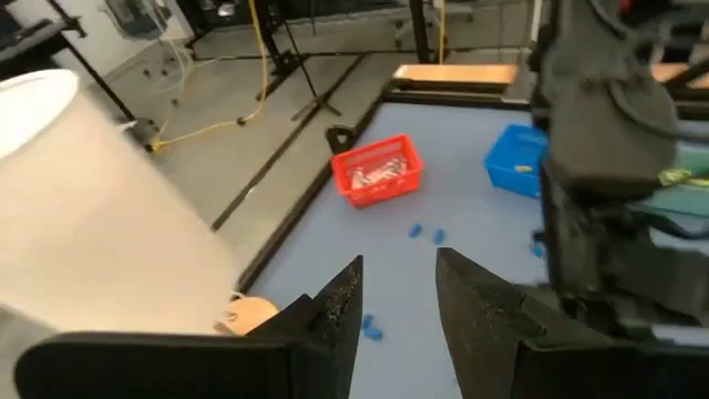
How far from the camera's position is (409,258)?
22.46 inches

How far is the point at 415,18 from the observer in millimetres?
2259

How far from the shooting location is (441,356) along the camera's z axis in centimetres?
45.7

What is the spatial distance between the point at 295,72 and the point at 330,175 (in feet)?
8.708

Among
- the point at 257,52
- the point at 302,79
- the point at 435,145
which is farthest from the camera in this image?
the point at 257,52

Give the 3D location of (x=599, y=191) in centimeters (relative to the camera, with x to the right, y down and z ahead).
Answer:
(13.5, -0.7, 19.8)

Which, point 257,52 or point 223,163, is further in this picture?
point 257,52

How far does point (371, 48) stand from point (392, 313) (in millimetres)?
2987

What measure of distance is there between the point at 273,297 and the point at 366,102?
7.060ft

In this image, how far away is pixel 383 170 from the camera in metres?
0.710

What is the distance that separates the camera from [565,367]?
0.047 meters

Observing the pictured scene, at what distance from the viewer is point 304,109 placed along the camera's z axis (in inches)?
105.06

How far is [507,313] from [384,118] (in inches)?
31.87

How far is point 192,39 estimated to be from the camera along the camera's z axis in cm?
418.4

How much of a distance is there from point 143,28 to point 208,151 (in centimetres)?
216.0

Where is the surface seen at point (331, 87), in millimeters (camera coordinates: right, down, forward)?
(-203, -910, 2807)

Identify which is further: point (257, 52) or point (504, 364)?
point (257, 52)

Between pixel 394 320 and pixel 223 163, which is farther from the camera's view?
pixel 223 163

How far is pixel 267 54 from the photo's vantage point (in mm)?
3361

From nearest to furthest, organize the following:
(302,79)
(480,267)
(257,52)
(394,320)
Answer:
(480,267)
(394,320)
(302,79)
(257,52)

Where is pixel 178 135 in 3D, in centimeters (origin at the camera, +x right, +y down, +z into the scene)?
(-145.5, -54.9, 290.4)

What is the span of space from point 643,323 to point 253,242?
6.040 feet

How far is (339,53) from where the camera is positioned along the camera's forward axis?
3.182m
